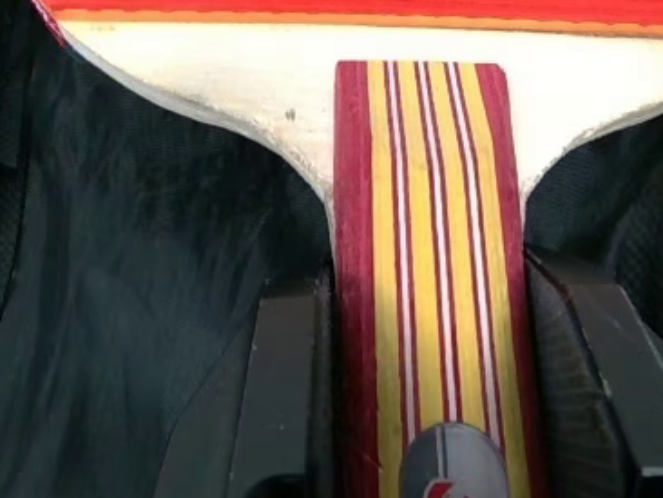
> How do the surface at (167, 312) and the striped wooden handle seen at (424, 192) compare, which is closer to the camera?
A) the striped wooden handle seen at (424, 192)
B) the surface at (167, 312)
A
> What distance is the surface at (462, 158) from the camera at?
A) 94 mm
B) 26 mm
C) 13 mm
D) 49 mm
A
> what depth is the surface at (178, 265) at
A) 260 mm
B) 127 mm
B
> Depth to the surface at (31, 354), please.
A) 124 mm
B) 73 mm
A
> Can you tell how far the surface at (422, 265) is from the camera?
A) 152 mm
B) 86 mm
B
> Distance of the surface at (95, 185) from the lens?
A) 272 mm
B) 558 mm
C) 1143 mm
D) 133 mm
D
